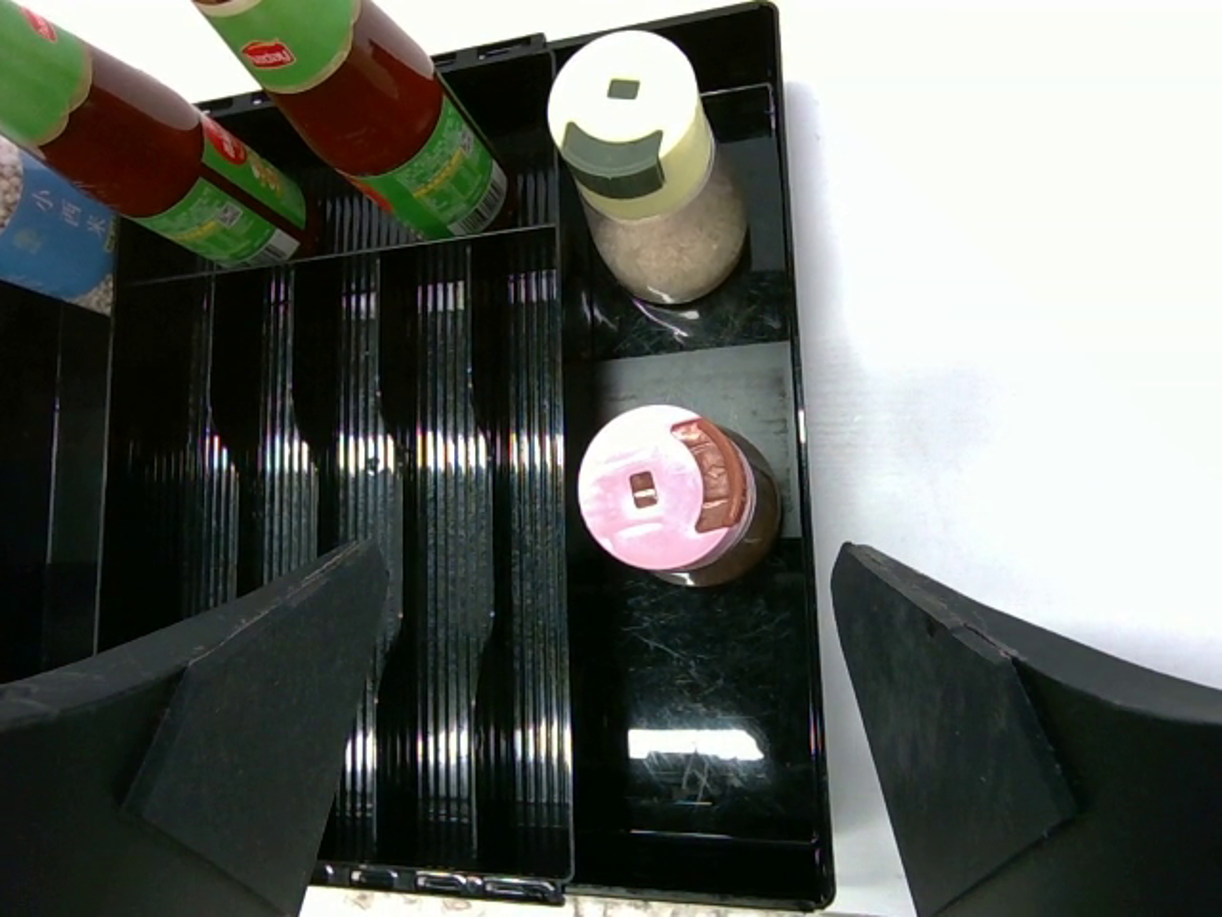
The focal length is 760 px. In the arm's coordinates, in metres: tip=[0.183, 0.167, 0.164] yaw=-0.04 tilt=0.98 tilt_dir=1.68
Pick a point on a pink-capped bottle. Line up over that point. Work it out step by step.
Pink-capped bottle: at (659, 493)
Spot straight below the gripper: (657, 554)
Gap right in the picture ≈ 0.000 m
Gap up in the picture ≈ 0.017 m
Picture right, in the arm's axes = (cos(yaw), sin(yaw)) = (cos(-0.04), sin(-0.04)) = (0.999, -0.040)
Picture up, in the arm's axes = (-sin(yaw), cos(yaw)) = (0.040, 0.999)
Move = gap right × picture right + gap up × picture up = 0.000 × (0.999, -0.040) + 0.017 × (0.040, 0.999) = (0.001, 0.017) m
New position = tip + move = (0.183, 0.167) + (0.001, 0.017) = (0.184, 0.184) m
Length of the move = √(0.001² + 0.017²) = 0.017 m
Lined up already (within 0.02 m)? 0.017 < 0.02, so yes
